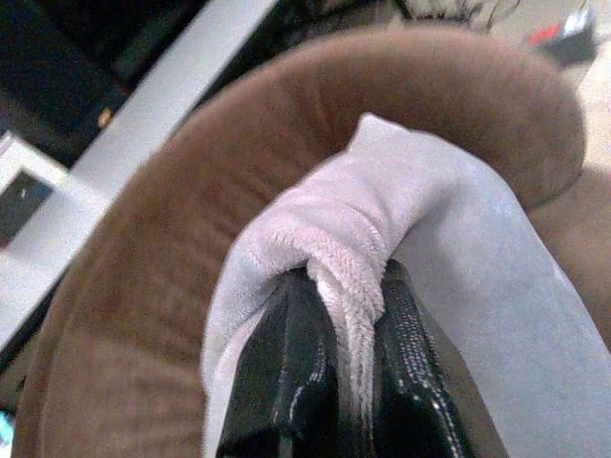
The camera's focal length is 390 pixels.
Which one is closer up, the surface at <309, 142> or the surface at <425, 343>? surface at <425, 343>
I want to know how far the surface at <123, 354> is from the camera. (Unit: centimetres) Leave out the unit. 52.8
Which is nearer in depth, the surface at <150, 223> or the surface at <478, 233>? surface at <478, 233>
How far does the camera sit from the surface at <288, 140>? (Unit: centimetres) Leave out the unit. 59.5
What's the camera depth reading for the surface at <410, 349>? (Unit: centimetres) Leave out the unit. 6.2
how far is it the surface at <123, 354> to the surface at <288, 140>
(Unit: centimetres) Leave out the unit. 38.4
